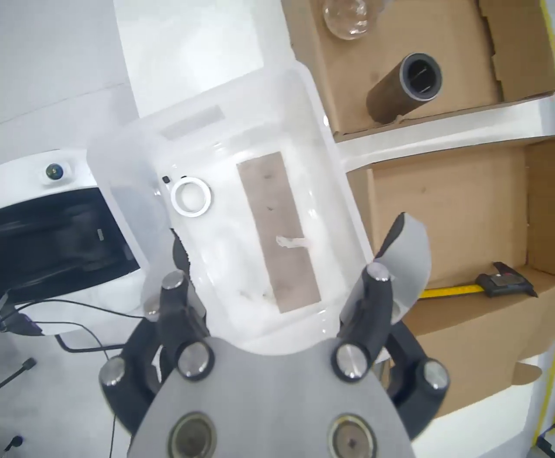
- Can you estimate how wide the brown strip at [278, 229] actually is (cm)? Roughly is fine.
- approximately 6 cm
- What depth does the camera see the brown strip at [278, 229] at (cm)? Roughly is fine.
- approximately 28 cm
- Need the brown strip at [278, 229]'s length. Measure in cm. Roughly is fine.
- approximately 21 cm
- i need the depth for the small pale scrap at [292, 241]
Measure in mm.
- approximately 281 mm
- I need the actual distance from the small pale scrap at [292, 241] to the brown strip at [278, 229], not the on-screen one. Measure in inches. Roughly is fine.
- approximately 1 in
